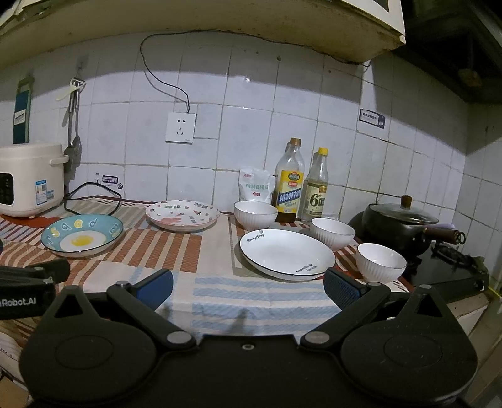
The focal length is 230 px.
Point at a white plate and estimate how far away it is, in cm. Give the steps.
Pixel: (288, 255)
Opposite edges: (240, 245), (334, 264)
Size in pixels = sqrt((334 - 240)**2 + (264 - 245)**2) = 96 px
True size ~ 19.8 cm
Depth = focal length * true size / size in pixels = 230 * 19.8 / 96 = 47.4 cm
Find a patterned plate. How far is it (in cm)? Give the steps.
Pixel: (180, 216)
Opposite edges: (146, 216), (219, 216)
Size in pixels = 219 - 146 = 73 px
True size ~ 19.6 cm
Depth = focal length * true size / size in pixels = 230 * 19.6 / 73 = 61.8 cm
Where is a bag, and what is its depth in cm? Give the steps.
Pixel: (257, 183)
Opposite edges: (238, 183), (274, 186)
Size in pixels = sqrt((274 - 238)**2 + (186 - 183)**2) = 36 px
True size ~ 11.3 cm
Depth = focal length * true size / size in pixels = 230 * 11.3 / 36 = 72.2 cm
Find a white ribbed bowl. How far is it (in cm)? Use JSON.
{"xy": [335, 234], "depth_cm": 52.1}
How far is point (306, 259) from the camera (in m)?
0.498
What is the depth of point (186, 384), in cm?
4.1
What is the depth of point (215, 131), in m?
0.682
